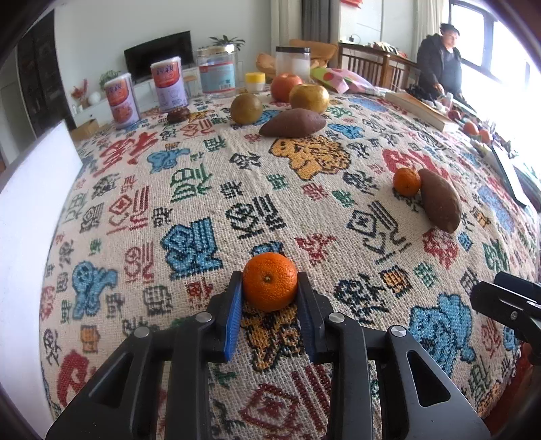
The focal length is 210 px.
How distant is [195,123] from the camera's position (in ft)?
0.987

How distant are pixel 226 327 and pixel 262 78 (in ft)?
1.596

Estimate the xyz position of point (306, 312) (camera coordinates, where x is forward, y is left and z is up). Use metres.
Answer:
(0.085, -0.017, -0.039)

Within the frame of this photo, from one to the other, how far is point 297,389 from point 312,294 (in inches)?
2.16

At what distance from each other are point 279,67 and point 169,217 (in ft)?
1.460

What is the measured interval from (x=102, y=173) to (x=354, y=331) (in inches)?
13.20

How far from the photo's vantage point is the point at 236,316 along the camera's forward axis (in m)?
0.091

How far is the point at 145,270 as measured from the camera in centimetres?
13.3

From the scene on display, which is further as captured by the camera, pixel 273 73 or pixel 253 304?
pixel 273 73

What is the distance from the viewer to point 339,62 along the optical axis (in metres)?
1.720

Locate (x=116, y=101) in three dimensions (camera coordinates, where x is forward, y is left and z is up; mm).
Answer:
(287, 310, 252)

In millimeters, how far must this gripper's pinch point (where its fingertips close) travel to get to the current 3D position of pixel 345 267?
53

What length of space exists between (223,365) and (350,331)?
7.3cm

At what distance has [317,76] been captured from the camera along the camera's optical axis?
430 mm

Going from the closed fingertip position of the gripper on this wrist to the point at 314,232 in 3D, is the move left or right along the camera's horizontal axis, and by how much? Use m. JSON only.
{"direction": "right", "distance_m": 0.035}

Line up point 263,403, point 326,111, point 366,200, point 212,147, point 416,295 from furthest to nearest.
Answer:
point 326,111 → point 212,147 → point 366,200 → point 416,295 → point 263,403

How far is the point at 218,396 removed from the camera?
3.24 inches

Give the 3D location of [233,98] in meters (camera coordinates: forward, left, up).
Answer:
(0.385, 0.074, 0.268)

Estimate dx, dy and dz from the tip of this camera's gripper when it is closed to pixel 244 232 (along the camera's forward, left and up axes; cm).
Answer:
(2.4, 1.7, 2.8)

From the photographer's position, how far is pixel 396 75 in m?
1.889

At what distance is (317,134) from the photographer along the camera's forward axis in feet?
0.848

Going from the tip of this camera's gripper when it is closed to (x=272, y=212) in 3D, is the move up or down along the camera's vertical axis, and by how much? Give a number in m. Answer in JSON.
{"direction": "up", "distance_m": 0.044}

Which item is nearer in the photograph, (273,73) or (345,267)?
(345,267)

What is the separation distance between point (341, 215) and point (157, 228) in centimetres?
15.3

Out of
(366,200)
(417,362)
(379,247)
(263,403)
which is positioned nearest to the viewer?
(417,362)

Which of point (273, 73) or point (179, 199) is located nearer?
point (179, 199)

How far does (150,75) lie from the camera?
1.783 metres
